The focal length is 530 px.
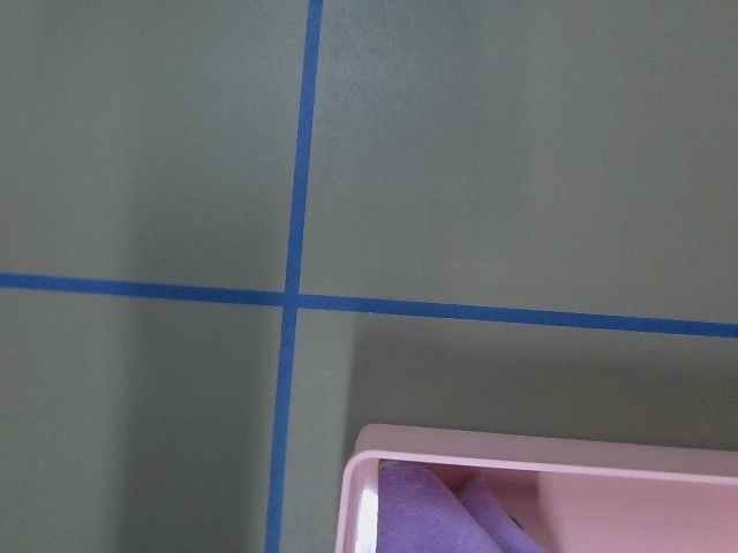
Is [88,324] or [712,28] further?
[712,28]

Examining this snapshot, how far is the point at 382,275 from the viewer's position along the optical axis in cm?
37.6

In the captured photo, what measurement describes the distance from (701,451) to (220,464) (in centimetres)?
33.4

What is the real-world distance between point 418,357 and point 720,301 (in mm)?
222

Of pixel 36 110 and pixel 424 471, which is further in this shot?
pixel 36 110

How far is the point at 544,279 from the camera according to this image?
0.380 meters

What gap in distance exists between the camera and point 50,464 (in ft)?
1.192

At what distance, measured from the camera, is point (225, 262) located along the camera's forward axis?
1.223ft

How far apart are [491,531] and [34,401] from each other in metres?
0.317

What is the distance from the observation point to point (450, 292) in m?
0.377

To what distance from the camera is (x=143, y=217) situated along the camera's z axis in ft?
1.222

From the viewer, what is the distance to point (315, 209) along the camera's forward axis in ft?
1.235

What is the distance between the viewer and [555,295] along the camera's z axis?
14.95 inches

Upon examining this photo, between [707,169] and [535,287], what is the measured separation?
0.505 feet

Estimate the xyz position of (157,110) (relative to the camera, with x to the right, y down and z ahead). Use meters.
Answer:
(-0.150, -0.116, 0.376)

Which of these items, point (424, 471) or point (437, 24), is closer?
point (424, 471)

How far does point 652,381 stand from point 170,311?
13.52 inches

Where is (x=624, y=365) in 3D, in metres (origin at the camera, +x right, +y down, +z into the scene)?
(0.181, 0.065, 0.379)

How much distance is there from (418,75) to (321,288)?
16.8cm

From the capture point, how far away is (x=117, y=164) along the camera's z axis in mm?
373

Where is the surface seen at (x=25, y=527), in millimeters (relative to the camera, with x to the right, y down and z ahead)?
(-235, 172, 361)
